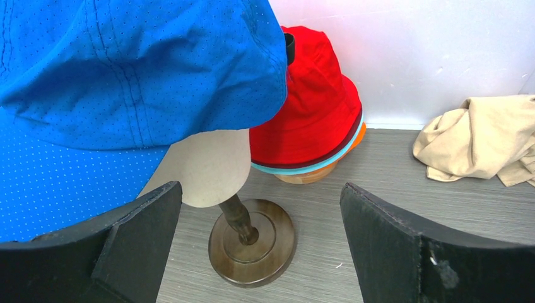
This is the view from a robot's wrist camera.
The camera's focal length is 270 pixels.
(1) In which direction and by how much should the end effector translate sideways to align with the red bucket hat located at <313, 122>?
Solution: right by 3.0 in
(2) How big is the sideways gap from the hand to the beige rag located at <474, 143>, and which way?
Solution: right by 13.5 in
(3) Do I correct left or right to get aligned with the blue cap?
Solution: left
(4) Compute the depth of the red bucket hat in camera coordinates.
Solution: 15.8 in
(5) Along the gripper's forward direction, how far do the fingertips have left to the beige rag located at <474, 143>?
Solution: 8.3 in
